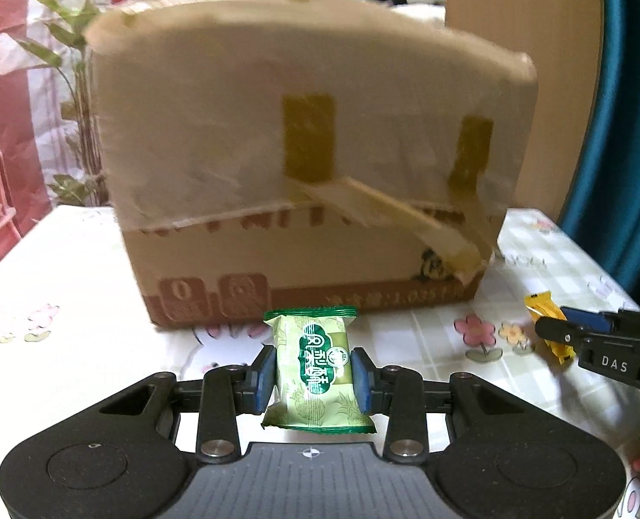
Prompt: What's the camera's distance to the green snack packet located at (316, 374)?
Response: 13.0 cm

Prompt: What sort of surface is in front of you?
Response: It's a table covered with a pale checked cloth that has flower designs on it.

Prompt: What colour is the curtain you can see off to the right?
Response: The curtain is a deep teal blue.

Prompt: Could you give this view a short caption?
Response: Gripper holding a small snack packet

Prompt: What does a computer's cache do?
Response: It keeps recently or often used data close at hand so it can be fetched faster.

